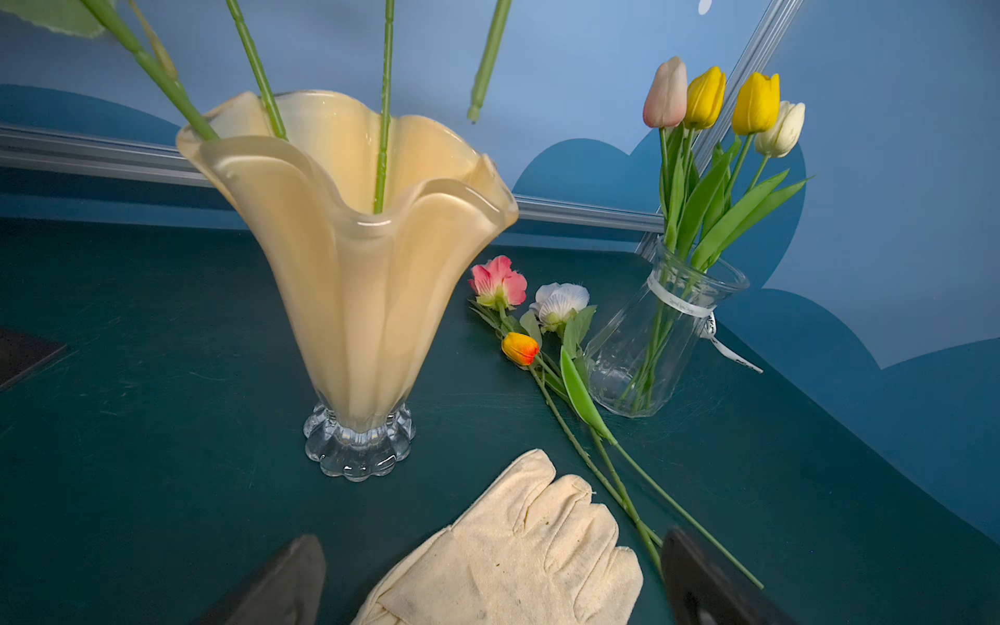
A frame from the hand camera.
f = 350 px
If the glove at (x=525, y=561) is handed over to where the green stem at (x=269, y=107) sits, which way does it travel in the image, left or right?
Left
Is a rightward move in the image the correct choice for getting from the white ribbon at (x=668, y=298) to the green stem at (x=269, y=107)?
No
If someone denied that the white ribbon at (x=668, y=298) is nearer the camera than the green stem at (x=269, y=107), would they be wrong or right?
Right
